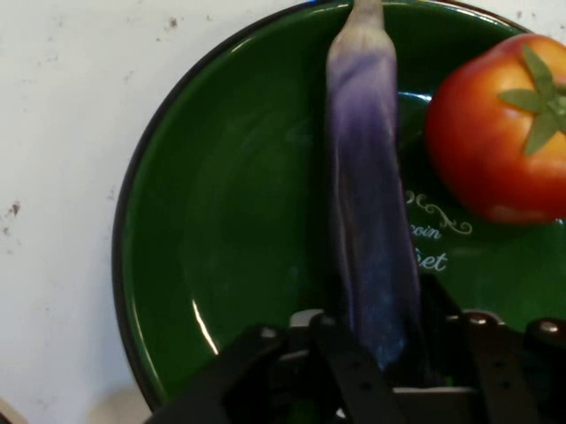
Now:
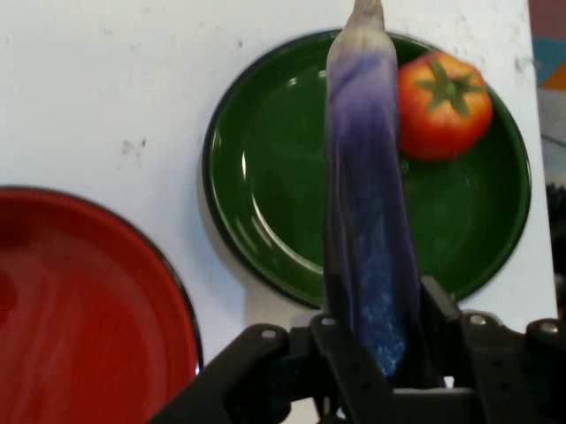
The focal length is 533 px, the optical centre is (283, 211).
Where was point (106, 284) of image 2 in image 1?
out of view
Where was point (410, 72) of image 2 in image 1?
[486, 76]
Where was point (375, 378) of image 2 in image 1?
on the gripper
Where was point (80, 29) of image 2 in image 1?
out of view
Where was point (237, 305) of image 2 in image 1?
out of view
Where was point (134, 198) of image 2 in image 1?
out of view
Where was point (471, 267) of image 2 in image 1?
out of view
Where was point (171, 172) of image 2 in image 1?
[64, 261]
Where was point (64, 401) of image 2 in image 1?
out of view
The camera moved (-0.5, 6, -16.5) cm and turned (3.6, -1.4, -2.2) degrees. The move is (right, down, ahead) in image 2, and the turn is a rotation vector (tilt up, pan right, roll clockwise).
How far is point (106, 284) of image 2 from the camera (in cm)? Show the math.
In image 1: out of view, so can't triangulate
Depth by eye ≈ 35.1 cm
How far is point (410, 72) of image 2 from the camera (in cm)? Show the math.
In image 1: (486, 76)
Lens distortion: small
Without the rotation = (486, 76) rotated by (-3.6, 1.4, 2.2) degrees = (503, 118)
Shift in x = 503 − 410 = 93 px
Pixels from centre = 503 − 283 = 220 px
Depth = (focal length × move right − pixels from centre × move ahead) ÷ shift = (533 × (-0.5) − 220 × (-16.5)) ÷ 93 = (-266.5 − (-3630)) ÷ 93 = 3363.5 ÷ 93 = 36.2 cm
